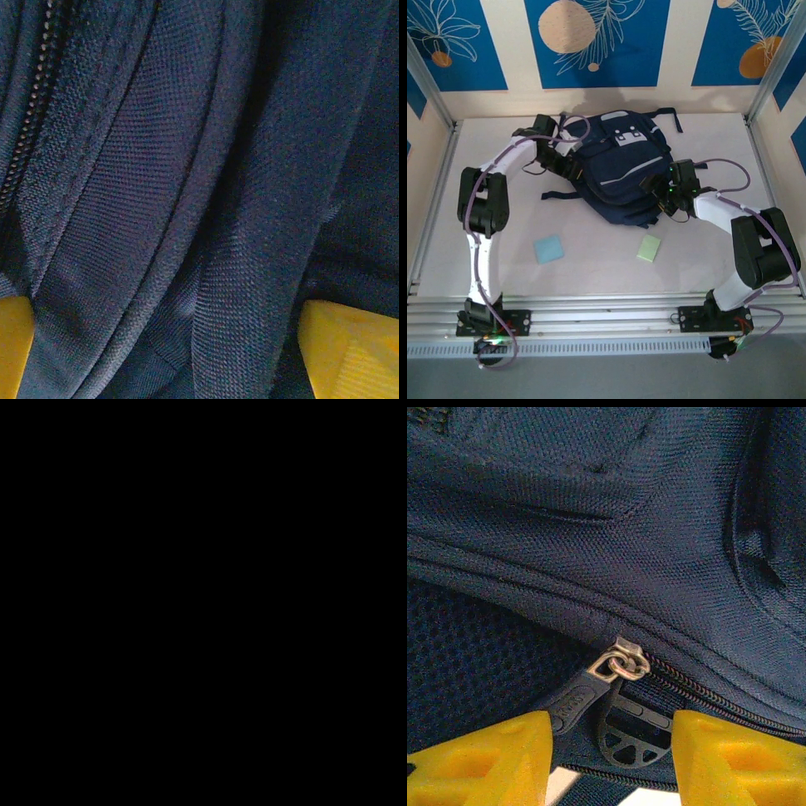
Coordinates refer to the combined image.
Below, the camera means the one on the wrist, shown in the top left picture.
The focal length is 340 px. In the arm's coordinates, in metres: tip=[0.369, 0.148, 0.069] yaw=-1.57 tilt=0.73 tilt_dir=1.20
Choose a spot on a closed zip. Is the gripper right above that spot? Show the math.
Closed zip: at (27, 152)
Where the gripper would land: (166, 314)
Offset right in the image ≈ -0.026 m
Offset up in the image ≈ 0.045 m
Image right, in the arm's axes = (cos(yaw), sin(yaw)) = (cos(-1.57), sin(-1.57)) = (0.001, -1.000)
Image up, in the arm's axes = (-sin(yaw), cos(yaw)) = (1.000, 0.001)
Move = offset right × image right + offset up × image up = -0.026 × (0.001, -1.000) + 0.045 × (1.000, 0.001) = (0.045, 0.026) m
Goal = tip + move = (0.369, 0.148) + (0.045, 0.026) = (0.414, 0.174) m
Length of the move = √(0.045² + 0.026²) = 0.052 m
Lined up (within 0.02 m)? 0.052 ≥ 0.02, so no
